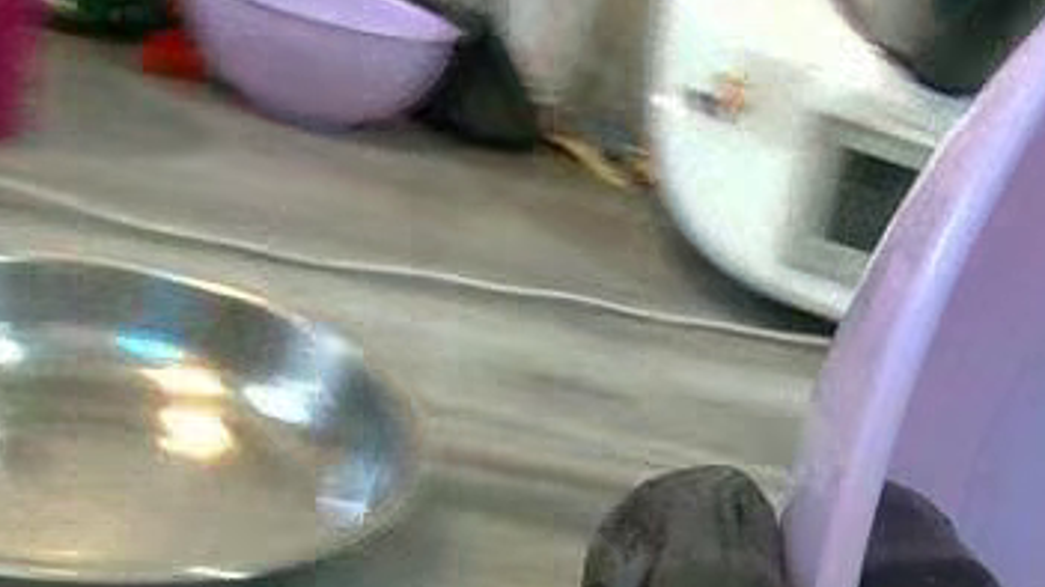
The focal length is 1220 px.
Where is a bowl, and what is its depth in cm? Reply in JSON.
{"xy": [263, 19], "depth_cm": 60.8}
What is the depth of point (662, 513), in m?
0.08
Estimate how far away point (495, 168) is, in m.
0.70
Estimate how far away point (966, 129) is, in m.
0.08
